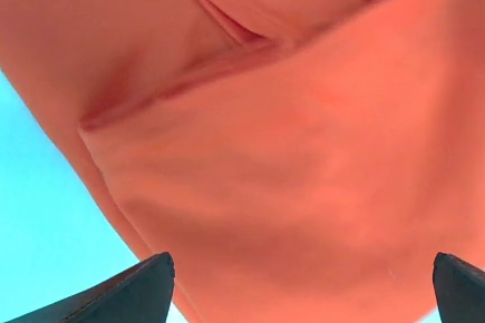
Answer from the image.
[request] How far across, left or right, is the orange shirt located at <293, 116> from the jaws (centimetres)? Tell me briefly.
[reply] Roughly 0.4 centimeters to the left.
[request] How far away from the viewer does the orange shirt located at <293, 116> sit (centimetres)? Tell me briefly.
[reply] I'd say 22.9 centimeters.
